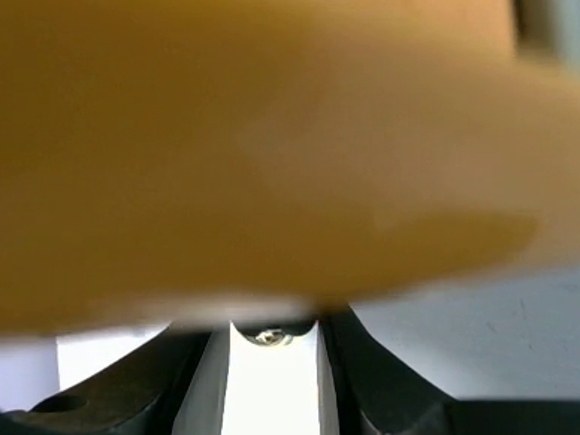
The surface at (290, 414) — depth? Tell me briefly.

The camera is 25.4 centimetres from the surface at (290, 414).

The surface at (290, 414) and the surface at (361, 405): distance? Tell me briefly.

Looks like 19.1 centimetres.

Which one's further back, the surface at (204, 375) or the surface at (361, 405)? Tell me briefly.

The surface at (204, 375), by depth.

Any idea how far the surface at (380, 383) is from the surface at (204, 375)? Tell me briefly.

Roughly 3.1 centimetres in a straight line.

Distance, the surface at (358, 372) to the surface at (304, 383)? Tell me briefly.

roughly 16.2 centimetres

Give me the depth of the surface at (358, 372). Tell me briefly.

That's 8.9 centimetres.

